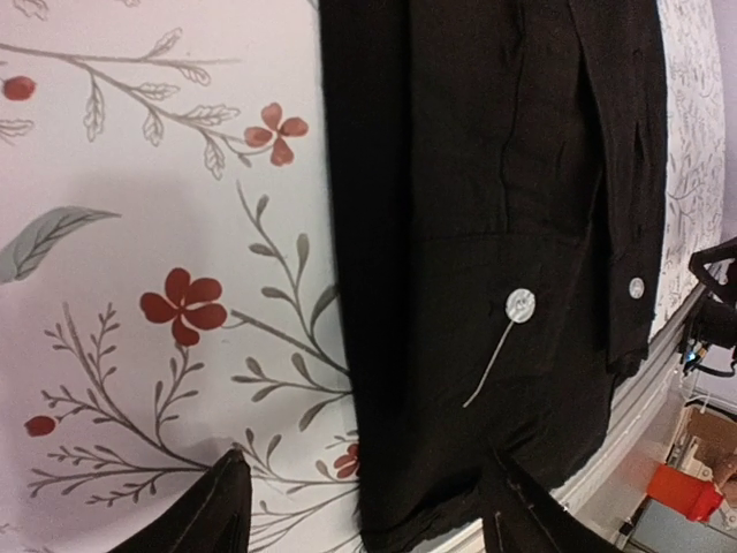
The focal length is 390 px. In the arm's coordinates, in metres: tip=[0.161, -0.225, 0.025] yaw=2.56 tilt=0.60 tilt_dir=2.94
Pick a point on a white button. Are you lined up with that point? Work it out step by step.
White button: at (521, 302)
Going straight down, the gripper lands at: (325, 426)
Offset right in the picture ≈ 0.066 m
Offset up in the picture ≈ 0.033 m
Picture right, in the arm's axes = (cos(yaw), sin(yaw)) = (cos(2.56), sin(2.56)) = (-0.836, 0.549)
Picture up, in the arm's axes = (-sin(yaw), cos(yaw)) = (-0.549, -0.836)
Move = offset right × picture right + offset up × picture up = 0.066 × (-0.836, 0.549) + 0.033 × (-0.549, -0.836) = (-0.073, 0.009) m
New position = tip + move = (0.161, -0.225) + (-0.073, 0.009) = (0.088, -0.216) m
Length of the move = √((-0.073)² + 0.009²) = 0.074 m
Lined up (within 0.02 m)? 0.074 ≥ 0.02, so no
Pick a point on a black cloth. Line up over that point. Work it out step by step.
Black cloth: at (492, 123)
Going straight down, the gripper lands at: (325, 426)
Offset right in the picture ≈ 0.051 m
Offset up in the picture ≈ 0.090 m
Picture right, in the arm's axes = (cos(yaw), sin(yaw)) = (cos(2.56), sin(2.56)) = (-0.836, 0.549)
Picture up, in the arm's axes = (-sin(yaw), cos(yaw)) = (-0.549, -0.836)
Move = offset right × picture right + offset up × picture up = 0.051 × (-0.836, 0.549) + 0.090 × (-0.549, -0.836) = (-0.092, -0.047) m
New position = tip + move = (0.161, -0.225) + (-0.092, -0.047) = (0.069, -0.272) m
Length of the move = √((-0.092)² + (-0.047)²) = 0.103 m
Lined up already (within 0.02 m)? 0.103 ≥ 0.02, so no
